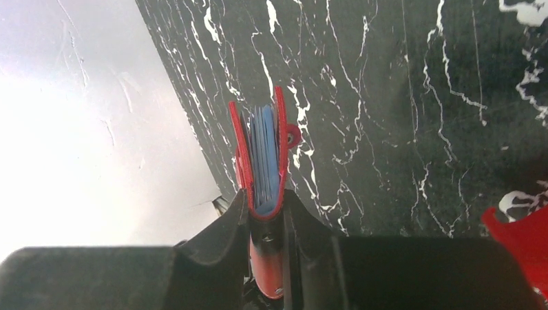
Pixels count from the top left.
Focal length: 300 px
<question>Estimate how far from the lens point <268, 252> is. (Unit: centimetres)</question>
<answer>It's about 13.9 cm away.</answer>
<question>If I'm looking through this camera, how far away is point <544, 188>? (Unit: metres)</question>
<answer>Roughly 0.161 m from the viewpoint.</answer>
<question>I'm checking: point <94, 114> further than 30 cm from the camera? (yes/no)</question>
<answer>yes</answer>
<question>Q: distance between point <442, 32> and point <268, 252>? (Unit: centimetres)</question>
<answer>It's about 15.1 cm.</answer>
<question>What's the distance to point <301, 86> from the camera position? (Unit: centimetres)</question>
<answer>28.2 cm.</answer>
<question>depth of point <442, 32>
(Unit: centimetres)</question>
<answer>Approximately 16.4 cm.</answer>
